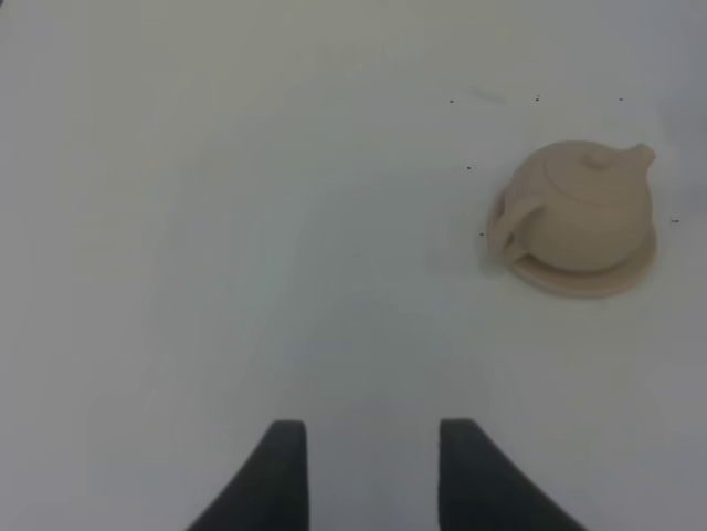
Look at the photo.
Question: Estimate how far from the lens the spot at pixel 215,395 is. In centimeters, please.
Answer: 37.5 cm

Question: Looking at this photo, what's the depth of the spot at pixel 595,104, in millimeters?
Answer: 507 mm

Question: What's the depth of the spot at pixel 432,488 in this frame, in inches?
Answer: 13.7 in

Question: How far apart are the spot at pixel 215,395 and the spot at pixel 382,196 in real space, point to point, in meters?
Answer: 0.173 m

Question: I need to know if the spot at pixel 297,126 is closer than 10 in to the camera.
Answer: no

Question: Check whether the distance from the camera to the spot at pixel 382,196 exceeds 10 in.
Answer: yes

